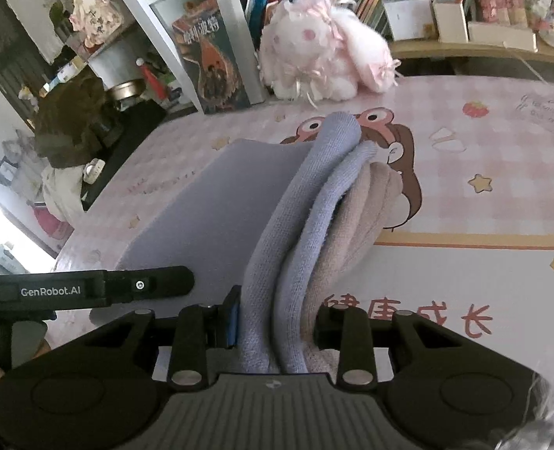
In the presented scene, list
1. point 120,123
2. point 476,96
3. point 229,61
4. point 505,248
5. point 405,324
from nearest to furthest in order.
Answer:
point 405,324, point 505,248, point 476,96, point 229,61, point 120,123

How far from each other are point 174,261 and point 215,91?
48.9 centimetres

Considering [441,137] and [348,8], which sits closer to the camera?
[441,137]

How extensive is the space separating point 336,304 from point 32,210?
9.453 ft

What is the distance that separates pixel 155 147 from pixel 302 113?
1.238ft

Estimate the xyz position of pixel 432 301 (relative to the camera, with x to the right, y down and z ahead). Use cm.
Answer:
(11.7, 5.8, 19.2)

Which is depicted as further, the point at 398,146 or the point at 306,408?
the point at 398,146

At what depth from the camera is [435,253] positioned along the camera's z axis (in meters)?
0.21

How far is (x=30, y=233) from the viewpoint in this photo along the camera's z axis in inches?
80.08

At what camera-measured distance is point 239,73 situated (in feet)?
1.54

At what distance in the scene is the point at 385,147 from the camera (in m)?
0.32

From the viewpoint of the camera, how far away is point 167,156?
561mm

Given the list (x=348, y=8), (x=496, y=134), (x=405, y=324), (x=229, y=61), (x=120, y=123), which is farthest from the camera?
(x=120, y=123)

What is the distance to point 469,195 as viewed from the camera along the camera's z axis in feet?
0.76

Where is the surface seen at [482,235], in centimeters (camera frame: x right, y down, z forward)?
(17.4, 0.9, 20.2)

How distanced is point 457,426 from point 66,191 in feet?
2.87

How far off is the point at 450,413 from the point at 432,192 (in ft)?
0.82

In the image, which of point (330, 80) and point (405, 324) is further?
point (330, 80)

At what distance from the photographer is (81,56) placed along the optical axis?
2.272 feet

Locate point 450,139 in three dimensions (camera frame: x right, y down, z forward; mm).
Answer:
(199, -98, 281)

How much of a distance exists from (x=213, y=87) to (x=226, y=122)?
8.8cm

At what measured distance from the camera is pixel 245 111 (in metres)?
0.53

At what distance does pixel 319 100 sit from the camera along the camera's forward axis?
0.44m
